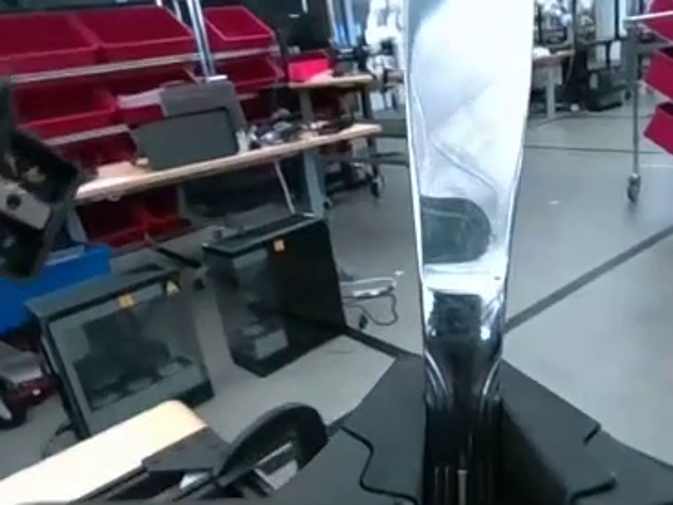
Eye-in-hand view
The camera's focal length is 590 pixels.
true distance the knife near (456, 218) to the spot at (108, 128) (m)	3.53
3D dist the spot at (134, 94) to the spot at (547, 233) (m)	2.48
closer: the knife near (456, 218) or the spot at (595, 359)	knife near (456, 218)
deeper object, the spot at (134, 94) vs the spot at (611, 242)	spot at (134, 94)
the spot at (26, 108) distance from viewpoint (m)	3.20
